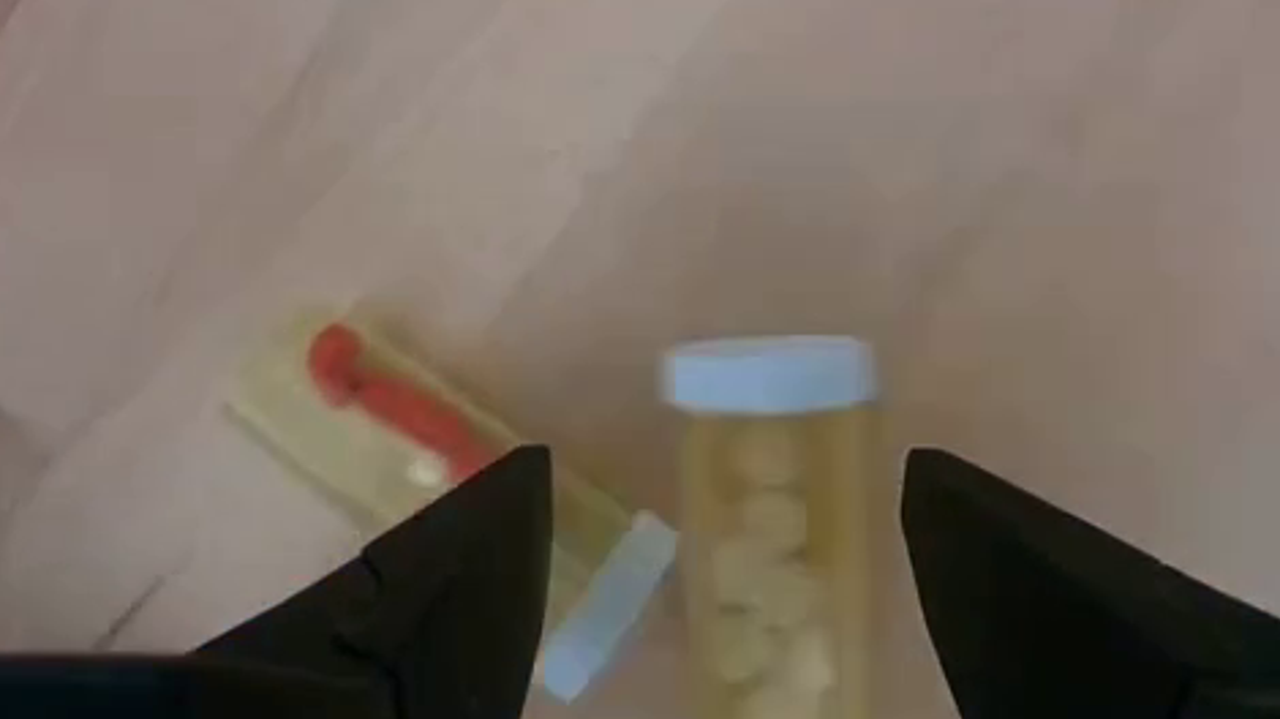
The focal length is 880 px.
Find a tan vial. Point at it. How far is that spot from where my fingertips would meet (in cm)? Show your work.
Where the fingertips would meet: at (721, 487), depth ≈ 11.0 cm
Tan vial: at (774, 567), depth ≈ 14.4 cm
Ahead = object depth - fingertip depth = 14.4 - 11.0 = 3.4 cm
Right of the fingertips ≈ 1.2 cm
Down from the fingertips ≈ 1.9 cm
Total distance = sqrt(ahead^2 + right^2 + down^2) = sqrt(3.4^2 + 1.2^2 + 1.9^2) = 4.1 cm
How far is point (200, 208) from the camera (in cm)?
14.8
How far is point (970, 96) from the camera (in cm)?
15.0
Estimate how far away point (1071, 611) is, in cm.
7.1
